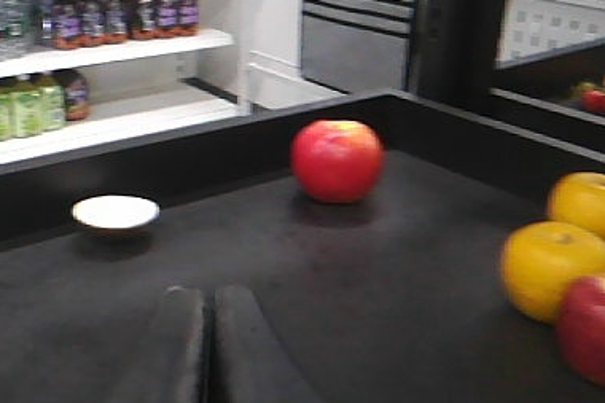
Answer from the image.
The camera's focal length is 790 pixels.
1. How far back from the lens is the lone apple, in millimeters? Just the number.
827
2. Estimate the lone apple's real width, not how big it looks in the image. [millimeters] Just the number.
96
